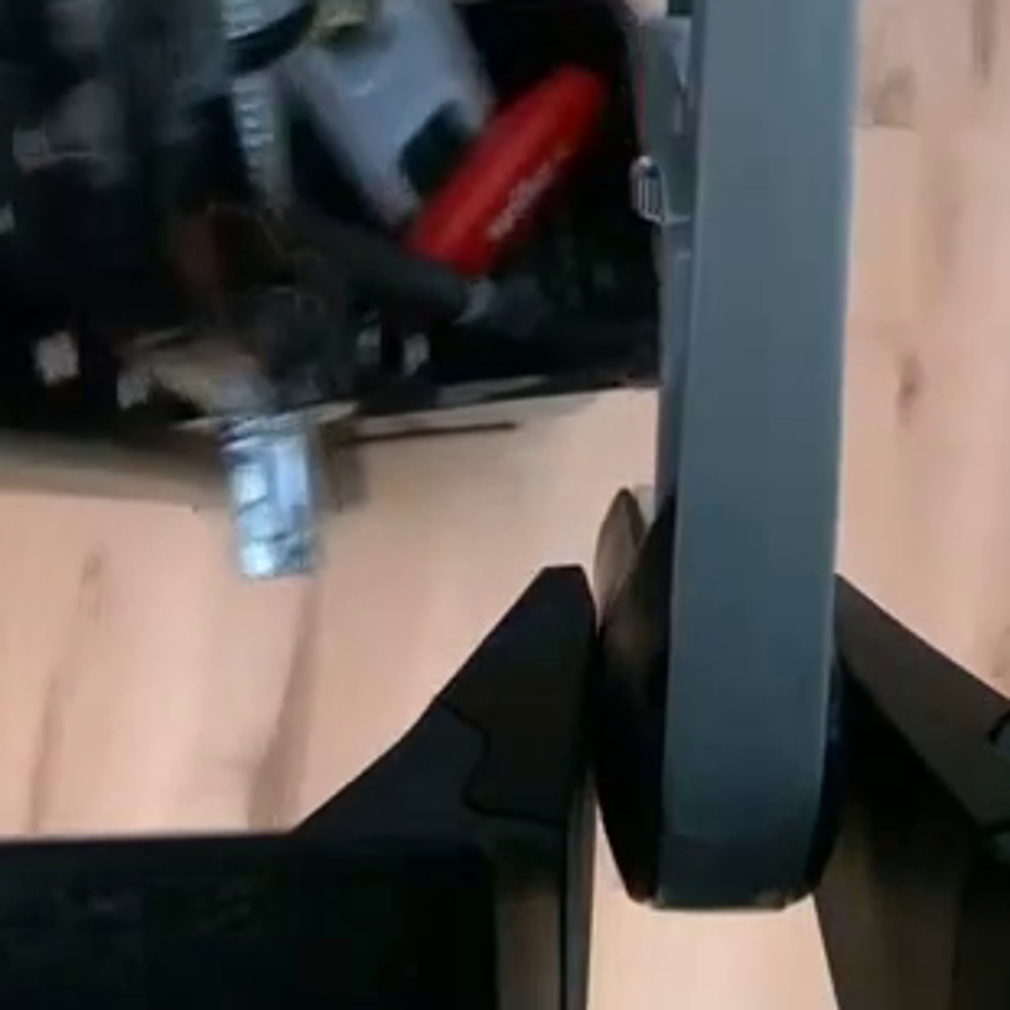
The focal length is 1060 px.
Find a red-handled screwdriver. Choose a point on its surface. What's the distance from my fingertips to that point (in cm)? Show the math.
Where the fingertips would meet: at (719, 626), depth: about 11.0 cm
Red-handled screwdriver: at (477, 216), depth: about 24.7 cm
Forward = object depth - fingertip depth = 24.7 - 11.0 = 13.7 cm
Right of the fingertips: about -4.4 cm
Down from the fingertips: about -7.2 cm
Distance = sqrt(forward^2 + right^2 + down^2) = sqrt(13.7^2 + (-4.4)^2 + (-7.2)^2) = 16.1 cm
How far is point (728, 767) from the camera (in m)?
0.07
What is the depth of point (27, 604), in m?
0.38
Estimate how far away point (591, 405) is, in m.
0.42
